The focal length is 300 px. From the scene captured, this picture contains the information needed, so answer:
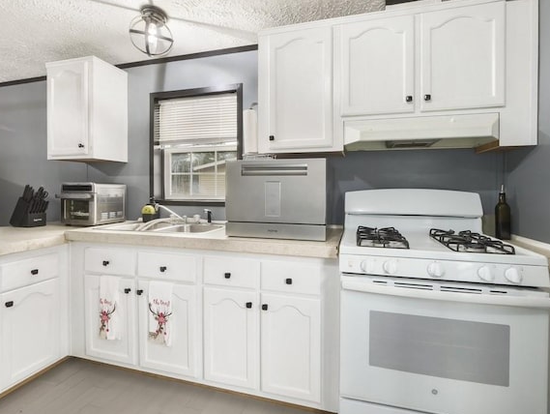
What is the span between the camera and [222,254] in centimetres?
175

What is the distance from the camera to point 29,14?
195 centimetres

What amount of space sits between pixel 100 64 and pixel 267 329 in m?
2.40

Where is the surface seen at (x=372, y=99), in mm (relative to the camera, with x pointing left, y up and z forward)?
(-565, 628, 1746)

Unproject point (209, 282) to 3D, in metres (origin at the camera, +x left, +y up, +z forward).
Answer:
(0.39, -0.44, 1.78)

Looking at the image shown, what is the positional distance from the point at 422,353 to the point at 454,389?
0.18 m

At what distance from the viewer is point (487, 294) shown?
1.24 meters

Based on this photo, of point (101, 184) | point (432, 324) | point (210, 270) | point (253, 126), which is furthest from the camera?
point (101, 184)

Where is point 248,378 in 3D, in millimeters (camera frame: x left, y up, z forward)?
(151, -976, 1740)

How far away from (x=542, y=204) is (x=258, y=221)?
4.72 ft

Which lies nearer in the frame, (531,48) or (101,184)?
(531,48)

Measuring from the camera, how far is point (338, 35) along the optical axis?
178 cm

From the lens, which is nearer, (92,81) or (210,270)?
(210,270)

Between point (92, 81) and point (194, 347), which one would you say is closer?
point (194, 347)

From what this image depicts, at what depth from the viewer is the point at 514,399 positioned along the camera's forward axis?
4.06 feet

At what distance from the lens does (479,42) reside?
1597 millimetres

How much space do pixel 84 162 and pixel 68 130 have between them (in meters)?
0.41

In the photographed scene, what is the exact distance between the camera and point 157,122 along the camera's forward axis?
2650mm

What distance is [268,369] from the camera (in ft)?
5.61

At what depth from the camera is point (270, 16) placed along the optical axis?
1968mm

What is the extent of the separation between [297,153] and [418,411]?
1.46 metres

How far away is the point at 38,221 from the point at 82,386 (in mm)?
1314

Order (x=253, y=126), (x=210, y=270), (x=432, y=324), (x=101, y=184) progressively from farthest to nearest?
(x=101, y=184)
(x=253, y=126)
(x=210, y=270)
(x=432, y=324)
